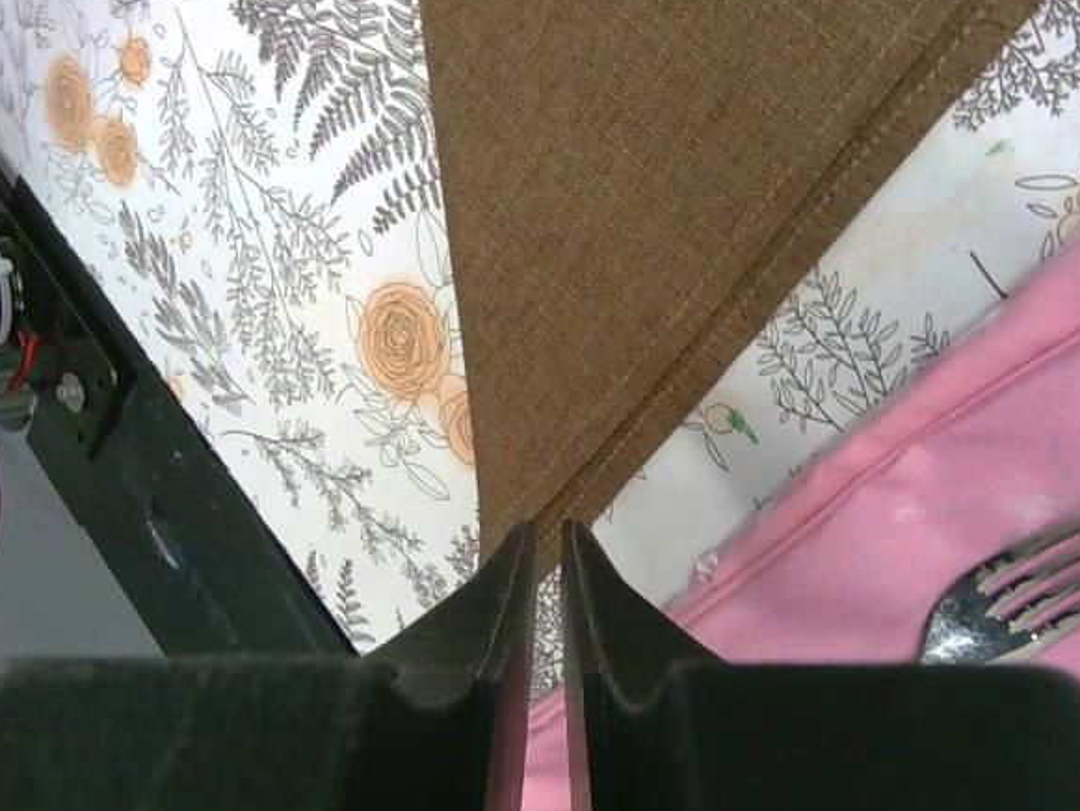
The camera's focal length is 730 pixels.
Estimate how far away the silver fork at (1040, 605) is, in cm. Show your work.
Real size ≈ 2.3 cm
Endpoints: (1009, 548), (1059, 639)
Size in pixels = √((1059 - 1009)² + (639 - 548)²) = 104 px
Distance from the camera = focal length · real size / size in pixels = 730 · 2.3 / 104 = 16.1 cm
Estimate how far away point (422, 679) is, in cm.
7.1
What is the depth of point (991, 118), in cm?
15.1
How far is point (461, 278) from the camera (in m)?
0.22
